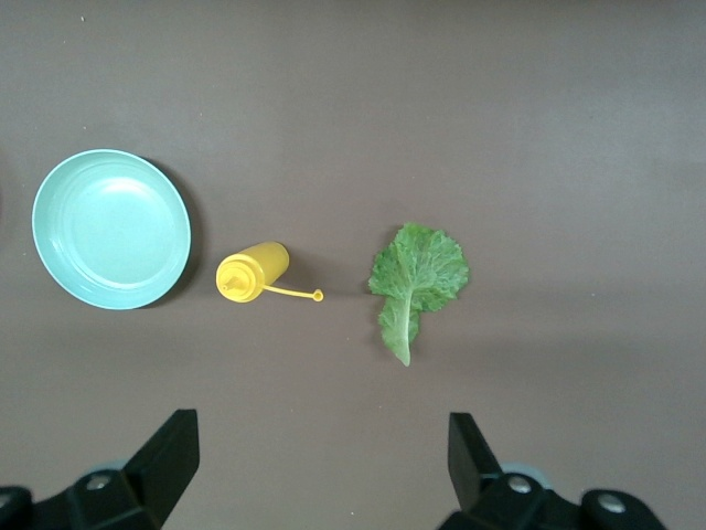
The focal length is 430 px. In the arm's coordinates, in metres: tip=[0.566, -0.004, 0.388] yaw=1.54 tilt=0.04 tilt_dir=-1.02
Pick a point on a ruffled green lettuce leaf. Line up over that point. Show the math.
Ruffled green lettuce leaf: pixel (416, 276)
Where the gripper would land: (355, 271)
Offset right in the picture ≈ 0.076 m
Offset up in the picture ≈ -0.004 m
Picture right, in the arm's axes = (cos(yaw), sin(yaw)) = (cos(1.54), sin(1.54)) = (0.031, 1.000)
Picture up, in the arm's axes = (-sin(yaw), cos(yaw)) = (-1.000, 0.031)
Move = offset right × picture right + offset up × picture up = 0.076 × (0.031, 1.000) + (-0.004) × (-1.000, 0.031) = (0.006, 0.076) m
New position = tip + move = (0.566, -0.004) + (0.006, 0.076) = (0.572, 0.072) m
Length of the move = √(0.006² + 0.076²) = 0.076 m
Lined up to begin with (within 0.02 m)? 0.076 ≥ 0.02, so no
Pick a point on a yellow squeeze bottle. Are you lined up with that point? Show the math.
Yellow squeeze bottle: pixel (253, 272)
Where the gripper would land: (355, 271)
Offset right in the picture ≈ -0.092 m
Offset up in the picture ≈ 0.023 m
Picture right, in the arm's axes = (cos(yaw), sin(yaw)) = (cos(1.54), sin(1.54)) = (0.031, 1.000)
Picture up, in the arm's axes = (-sin(yaw), cos(yaw)) = (-1.000, 0.031)
Move = offset right × picture right + offset up × picture up = -0.092 × (0.031, 1.000) + 0.023 × (-1.000, 0.031) = (-0.026, -0.091) m
New position = tip + move = (0.566, -0.004) + (-0.026, -0.091) = (0.540, -0.095) m
Length of the move = √((-0.026)² + (-0.091)²) = 0.095 m
Lined up (within 0.02 m)? 0.095 ≥ 0.02, so no
